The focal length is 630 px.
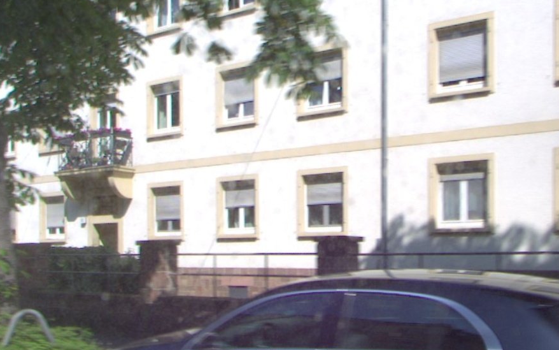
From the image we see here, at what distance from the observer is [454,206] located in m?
14.3

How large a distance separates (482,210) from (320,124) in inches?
184

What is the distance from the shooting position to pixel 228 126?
58.6ft

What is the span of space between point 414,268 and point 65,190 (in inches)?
470

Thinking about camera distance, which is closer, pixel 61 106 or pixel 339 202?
pixel 61 106

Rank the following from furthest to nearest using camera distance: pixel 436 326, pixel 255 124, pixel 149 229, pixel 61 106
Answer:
pixel 149 229 > pixel 255 124 > pixel 61 106 > pixel 436 326

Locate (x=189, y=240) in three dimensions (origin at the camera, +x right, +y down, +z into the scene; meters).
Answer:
(-2.65, 1.84, 18.42)

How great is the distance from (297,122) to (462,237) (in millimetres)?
5280

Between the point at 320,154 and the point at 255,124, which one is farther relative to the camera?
the point at 255,124

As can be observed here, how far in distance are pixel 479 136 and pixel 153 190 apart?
1006 cm

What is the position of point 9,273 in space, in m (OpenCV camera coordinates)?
(-3.00, 1.06, 6.97)

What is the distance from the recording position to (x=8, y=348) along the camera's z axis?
6320 mm

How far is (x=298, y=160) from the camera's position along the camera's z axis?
16.6 meters

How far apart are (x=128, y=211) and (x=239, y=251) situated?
14.9 ft

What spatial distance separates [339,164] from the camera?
15865mm

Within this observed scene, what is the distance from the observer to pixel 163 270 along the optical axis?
1083 cm

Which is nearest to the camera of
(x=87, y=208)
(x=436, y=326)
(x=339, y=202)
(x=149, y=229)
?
(x=436, y=326)

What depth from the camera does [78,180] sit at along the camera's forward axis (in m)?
20.9

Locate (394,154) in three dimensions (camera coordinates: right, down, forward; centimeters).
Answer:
(276, -45, 1508)

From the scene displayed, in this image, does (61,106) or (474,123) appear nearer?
(61,106)

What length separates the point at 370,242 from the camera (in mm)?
15168

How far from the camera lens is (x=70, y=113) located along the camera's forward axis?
981cm

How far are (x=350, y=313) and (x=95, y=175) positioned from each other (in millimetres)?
17818
